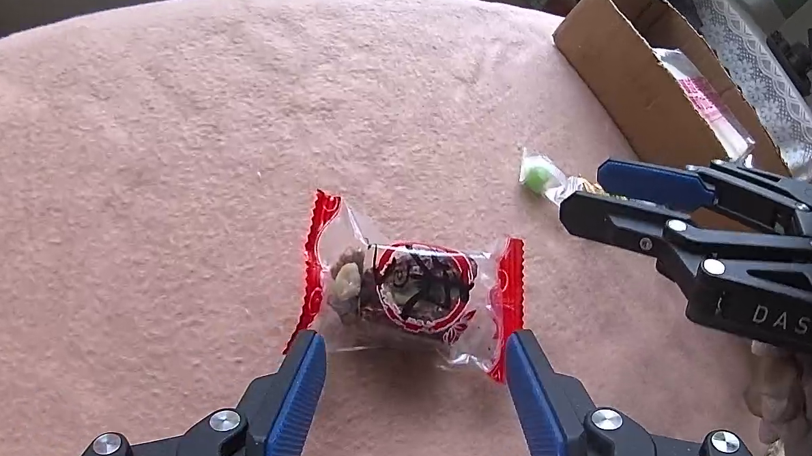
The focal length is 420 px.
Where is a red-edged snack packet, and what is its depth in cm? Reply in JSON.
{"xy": [372, 290], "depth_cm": 12.6}
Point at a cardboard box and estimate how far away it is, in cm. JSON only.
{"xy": [607, 37], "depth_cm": 24.6}
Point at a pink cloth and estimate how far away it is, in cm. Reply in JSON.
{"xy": [95, 191], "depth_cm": 12.4}
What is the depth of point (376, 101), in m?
0.192
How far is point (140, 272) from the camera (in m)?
0.122
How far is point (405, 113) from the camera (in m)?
0.196
